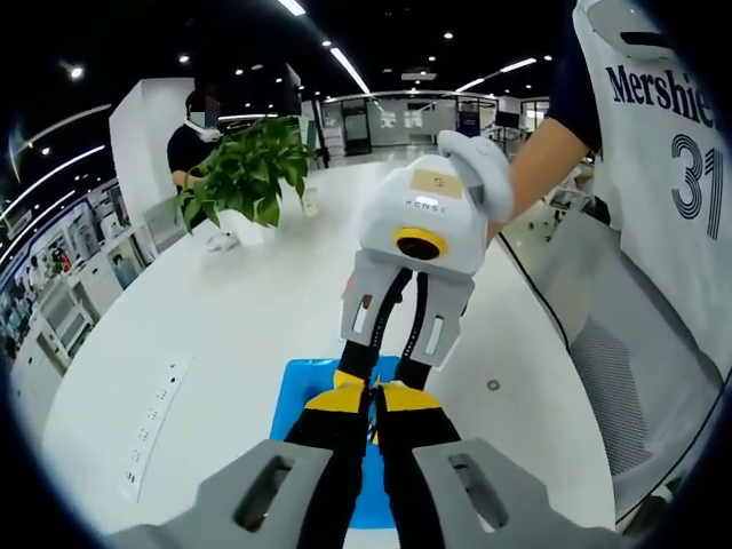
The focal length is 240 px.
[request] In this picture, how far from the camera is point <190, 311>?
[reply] Close to 40.5 centimetres.
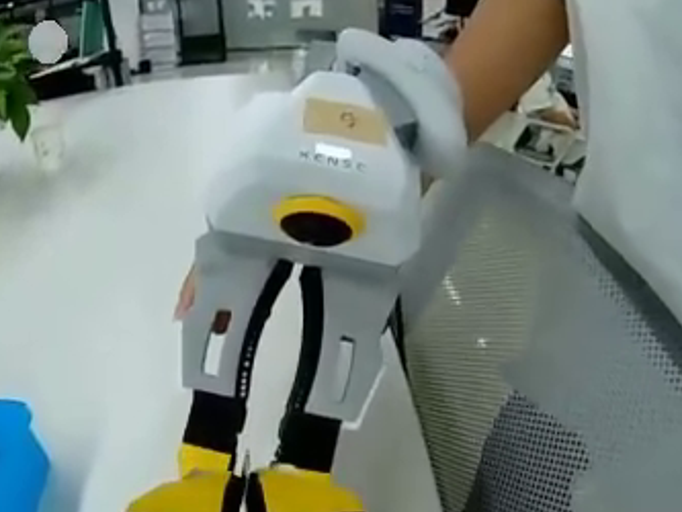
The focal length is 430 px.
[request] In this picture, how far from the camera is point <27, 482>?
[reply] Close to 17.5 centimetres.
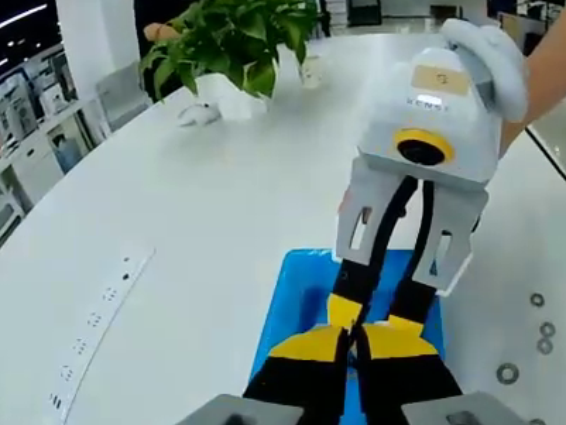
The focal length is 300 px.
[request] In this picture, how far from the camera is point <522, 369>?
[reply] Close to 15.3 centimetres.
